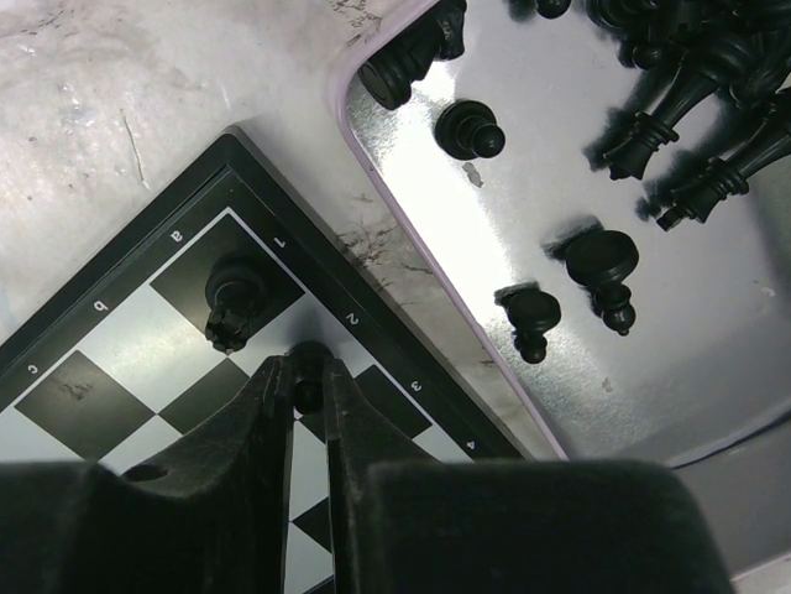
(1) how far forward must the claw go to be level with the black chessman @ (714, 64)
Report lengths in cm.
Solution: About 4.7 cm.
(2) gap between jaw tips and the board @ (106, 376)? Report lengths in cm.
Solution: About 6.4 cm.
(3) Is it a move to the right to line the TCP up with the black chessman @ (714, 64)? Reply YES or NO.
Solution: YES
